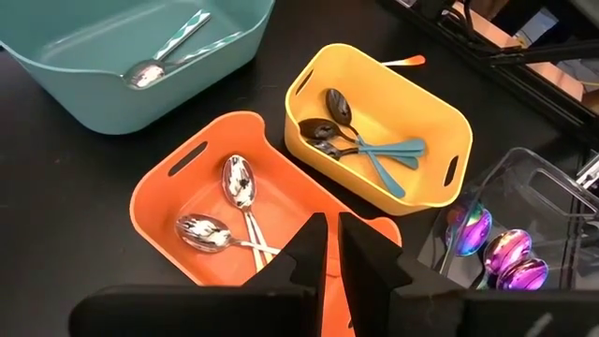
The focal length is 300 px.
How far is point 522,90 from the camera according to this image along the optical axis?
0.541 meters

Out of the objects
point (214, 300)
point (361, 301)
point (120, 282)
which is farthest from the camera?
point (120, 282)

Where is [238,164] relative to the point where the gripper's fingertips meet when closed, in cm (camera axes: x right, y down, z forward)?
(-7.6, -2.7, 20.3)

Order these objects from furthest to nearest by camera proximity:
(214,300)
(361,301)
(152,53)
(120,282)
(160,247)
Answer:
(152,53) > (120,282) > (160,247) > (361,301) > (214,300)

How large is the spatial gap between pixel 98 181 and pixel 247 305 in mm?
334

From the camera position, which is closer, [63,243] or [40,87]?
[63,243]

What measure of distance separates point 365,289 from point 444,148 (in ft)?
1.167

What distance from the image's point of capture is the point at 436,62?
20.93 inches

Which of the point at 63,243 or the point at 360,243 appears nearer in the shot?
the point at 360,243

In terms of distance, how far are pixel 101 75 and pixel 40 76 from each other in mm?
48

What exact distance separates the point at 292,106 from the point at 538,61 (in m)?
0.443

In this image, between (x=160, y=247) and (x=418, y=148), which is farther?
(x=418, y=148)

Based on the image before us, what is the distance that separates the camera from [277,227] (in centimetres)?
32.4

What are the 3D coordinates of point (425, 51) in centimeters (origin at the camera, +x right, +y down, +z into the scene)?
(22.0, -21.5, 53.8)

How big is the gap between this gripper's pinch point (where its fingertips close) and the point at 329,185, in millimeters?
258

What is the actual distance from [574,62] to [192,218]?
83.9 centimetres

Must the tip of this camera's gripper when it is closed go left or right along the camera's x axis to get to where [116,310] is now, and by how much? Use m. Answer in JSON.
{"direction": "left", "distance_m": 0.032}

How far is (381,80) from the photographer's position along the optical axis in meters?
0.377

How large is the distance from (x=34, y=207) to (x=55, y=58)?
0.179 m

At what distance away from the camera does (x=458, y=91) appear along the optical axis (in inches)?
20.14

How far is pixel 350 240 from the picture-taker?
84mm

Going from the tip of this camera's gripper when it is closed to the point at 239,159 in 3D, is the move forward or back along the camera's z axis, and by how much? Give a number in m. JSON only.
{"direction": "forward", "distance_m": 0.205}

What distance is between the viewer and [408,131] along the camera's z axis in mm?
408

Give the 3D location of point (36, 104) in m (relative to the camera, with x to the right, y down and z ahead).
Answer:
(-0.285, -0.072, 0.321)

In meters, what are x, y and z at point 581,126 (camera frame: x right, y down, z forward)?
(0.497, -0.080, 0.533)

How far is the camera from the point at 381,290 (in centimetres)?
6.3

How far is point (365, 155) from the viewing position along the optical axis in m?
0.392
